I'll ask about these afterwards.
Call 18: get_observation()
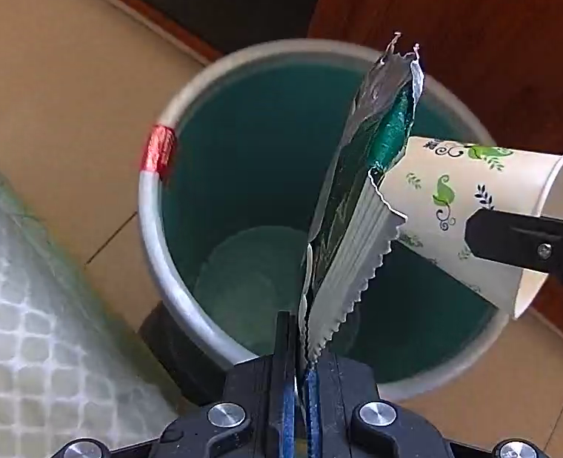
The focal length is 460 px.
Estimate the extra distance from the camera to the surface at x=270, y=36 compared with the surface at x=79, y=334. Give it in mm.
451 mm
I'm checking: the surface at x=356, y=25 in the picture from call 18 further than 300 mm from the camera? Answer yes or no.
yes
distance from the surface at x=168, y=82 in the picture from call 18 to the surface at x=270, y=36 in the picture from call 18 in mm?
256 mm
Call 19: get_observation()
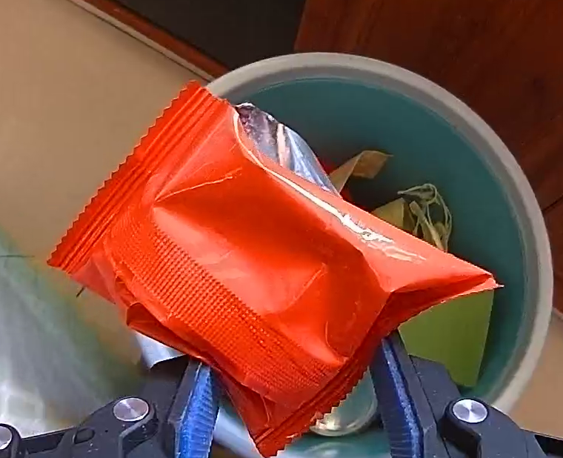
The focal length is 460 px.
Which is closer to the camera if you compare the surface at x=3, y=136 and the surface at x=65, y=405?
the surface at x=65, y=405
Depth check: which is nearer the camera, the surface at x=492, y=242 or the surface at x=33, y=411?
the surface at x=33, y=411
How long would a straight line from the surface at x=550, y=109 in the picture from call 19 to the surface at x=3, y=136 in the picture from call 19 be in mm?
793 mm
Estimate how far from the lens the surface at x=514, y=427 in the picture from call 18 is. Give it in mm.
649 mm
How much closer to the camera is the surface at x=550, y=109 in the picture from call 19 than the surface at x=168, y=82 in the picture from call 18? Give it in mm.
395 mm
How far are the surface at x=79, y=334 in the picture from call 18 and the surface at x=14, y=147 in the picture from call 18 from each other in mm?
679 mm
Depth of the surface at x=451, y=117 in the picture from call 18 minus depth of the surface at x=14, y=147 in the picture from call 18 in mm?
-377 mm
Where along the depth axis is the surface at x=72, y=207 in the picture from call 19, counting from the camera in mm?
649 mm
